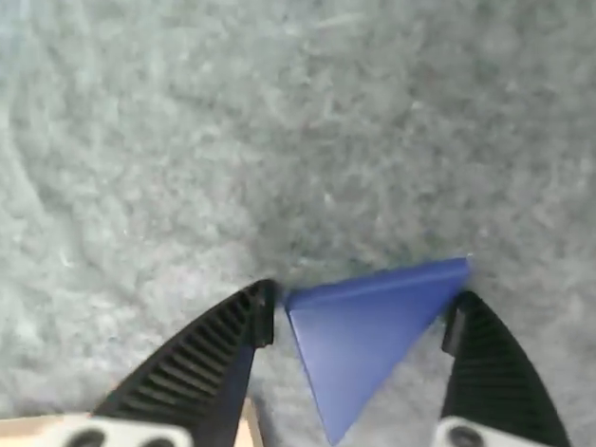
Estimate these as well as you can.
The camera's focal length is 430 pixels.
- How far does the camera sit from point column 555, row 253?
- approx. 13.2 centimetres
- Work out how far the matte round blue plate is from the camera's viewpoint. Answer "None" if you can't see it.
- None
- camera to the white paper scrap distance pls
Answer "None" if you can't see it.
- None
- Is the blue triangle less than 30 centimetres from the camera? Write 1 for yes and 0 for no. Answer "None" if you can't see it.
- 1
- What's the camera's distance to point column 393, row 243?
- approx. 13.6 centimetres
